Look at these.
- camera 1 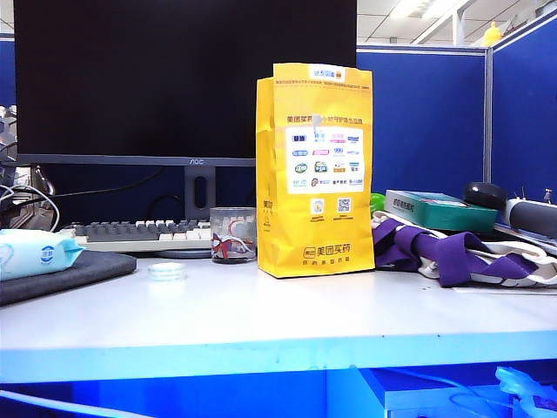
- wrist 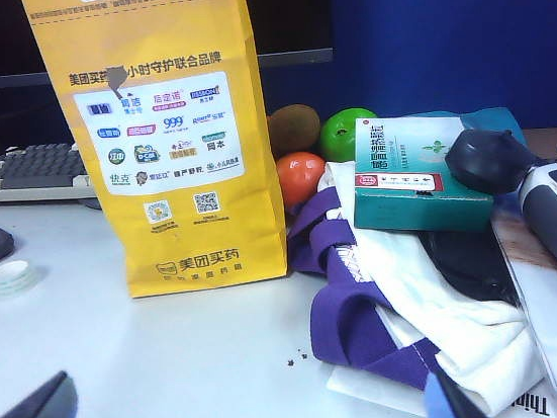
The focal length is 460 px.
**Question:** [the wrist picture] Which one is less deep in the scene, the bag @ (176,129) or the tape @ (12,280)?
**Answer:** bag

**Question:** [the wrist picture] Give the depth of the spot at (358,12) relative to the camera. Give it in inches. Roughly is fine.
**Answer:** 25

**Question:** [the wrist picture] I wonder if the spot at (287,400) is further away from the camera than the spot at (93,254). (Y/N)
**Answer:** N

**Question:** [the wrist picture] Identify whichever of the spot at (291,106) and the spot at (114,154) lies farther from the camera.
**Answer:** spot at (291,106)

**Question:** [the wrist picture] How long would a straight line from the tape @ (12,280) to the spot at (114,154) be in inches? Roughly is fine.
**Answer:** 8

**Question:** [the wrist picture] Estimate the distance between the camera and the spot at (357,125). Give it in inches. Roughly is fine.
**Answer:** 18

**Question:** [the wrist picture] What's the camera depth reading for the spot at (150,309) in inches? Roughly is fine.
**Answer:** 17

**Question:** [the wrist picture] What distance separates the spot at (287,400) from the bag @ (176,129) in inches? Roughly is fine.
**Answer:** 8

